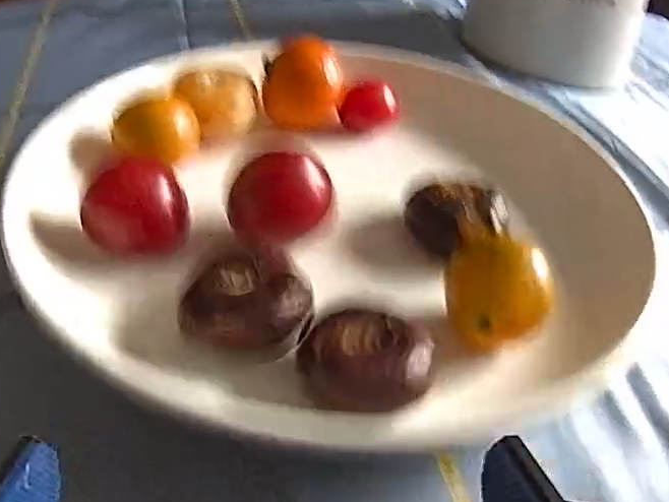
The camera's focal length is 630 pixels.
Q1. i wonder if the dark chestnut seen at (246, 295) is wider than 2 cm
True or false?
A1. true

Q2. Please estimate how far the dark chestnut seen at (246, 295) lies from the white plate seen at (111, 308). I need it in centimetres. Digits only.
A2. 5.2

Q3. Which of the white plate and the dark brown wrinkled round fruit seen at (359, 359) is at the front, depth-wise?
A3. dark brown wrinkled round fruit

